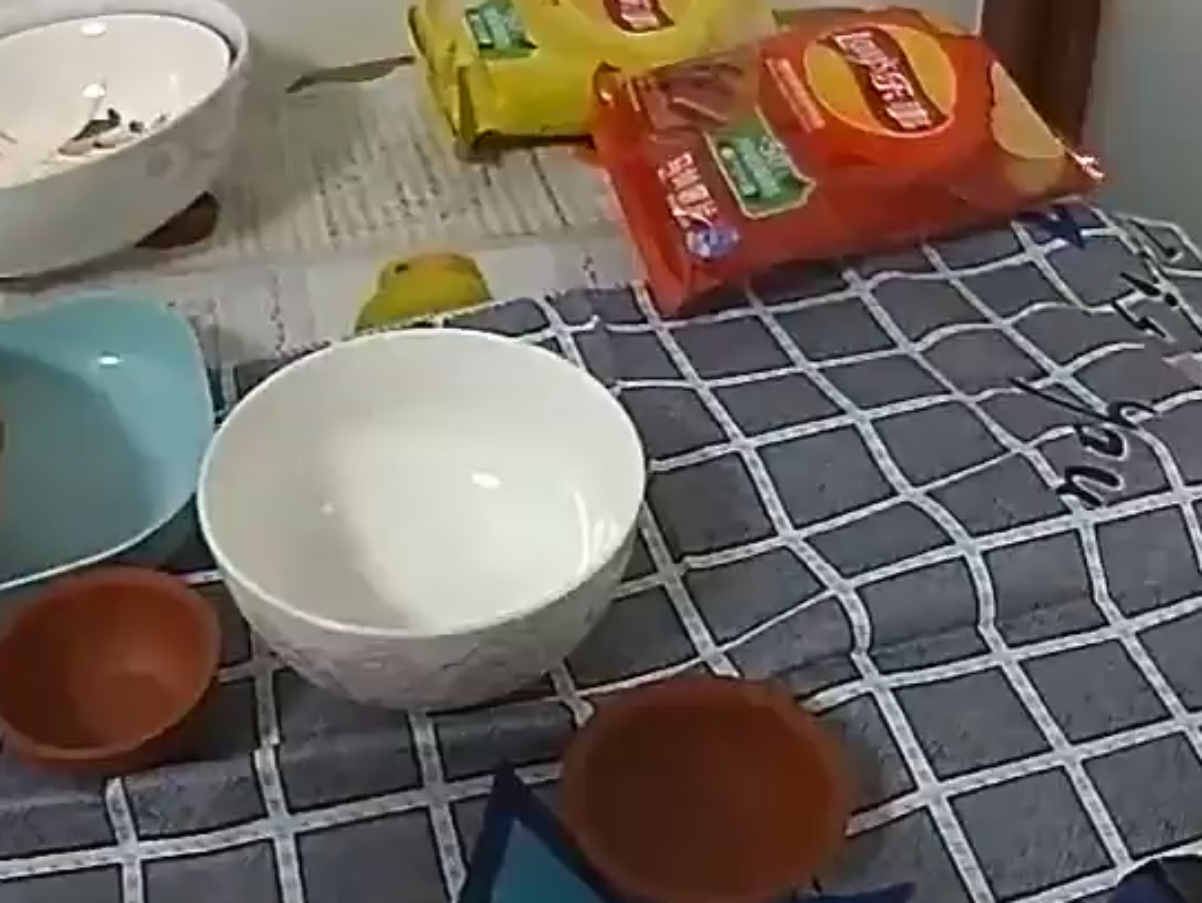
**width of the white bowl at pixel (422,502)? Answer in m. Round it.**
Around 0.12 m.

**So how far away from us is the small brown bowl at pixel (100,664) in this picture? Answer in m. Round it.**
Around 0.39 m.

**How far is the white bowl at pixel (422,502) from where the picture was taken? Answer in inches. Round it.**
Around 16 in.

